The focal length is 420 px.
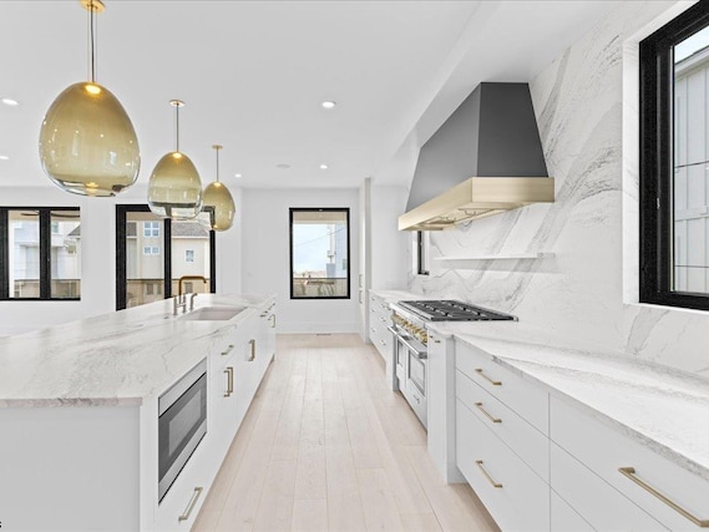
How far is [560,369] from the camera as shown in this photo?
5.26 ft

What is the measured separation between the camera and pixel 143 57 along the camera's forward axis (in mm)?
2776

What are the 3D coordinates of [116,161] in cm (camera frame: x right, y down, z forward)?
(-106, -46, 186)

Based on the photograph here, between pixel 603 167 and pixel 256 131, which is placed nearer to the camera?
pixel 603 167

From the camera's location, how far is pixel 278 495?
2.33 metres

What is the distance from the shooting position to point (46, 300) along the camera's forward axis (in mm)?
7463

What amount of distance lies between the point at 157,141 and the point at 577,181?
4.38 m

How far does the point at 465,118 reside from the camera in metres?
3.08

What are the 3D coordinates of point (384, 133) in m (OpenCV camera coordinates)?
(0.32, -1.42, 4.59)

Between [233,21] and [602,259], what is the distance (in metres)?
2.35

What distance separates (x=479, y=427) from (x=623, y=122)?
1.58 metres

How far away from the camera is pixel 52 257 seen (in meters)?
7.53

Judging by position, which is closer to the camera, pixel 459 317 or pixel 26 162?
pixel 459 317

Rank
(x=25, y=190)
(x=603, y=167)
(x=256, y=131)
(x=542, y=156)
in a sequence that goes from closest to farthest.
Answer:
(x=603, y=167), (x=542, y=156), (x=256, y=131), (x=25, y=190)

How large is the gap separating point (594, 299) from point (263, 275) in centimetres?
635

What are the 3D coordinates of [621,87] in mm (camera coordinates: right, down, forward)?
(1229, -823, 1996)

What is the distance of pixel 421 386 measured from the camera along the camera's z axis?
313 cm

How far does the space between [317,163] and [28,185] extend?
534 centimetres

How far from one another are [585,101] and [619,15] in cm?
40

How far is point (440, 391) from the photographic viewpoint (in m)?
2.55

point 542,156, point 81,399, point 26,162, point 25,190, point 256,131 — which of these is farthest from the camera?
point 25,190

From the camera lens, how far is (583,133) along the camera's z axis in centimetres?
228

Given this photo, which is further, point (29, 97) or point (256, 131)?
point (256, 131)
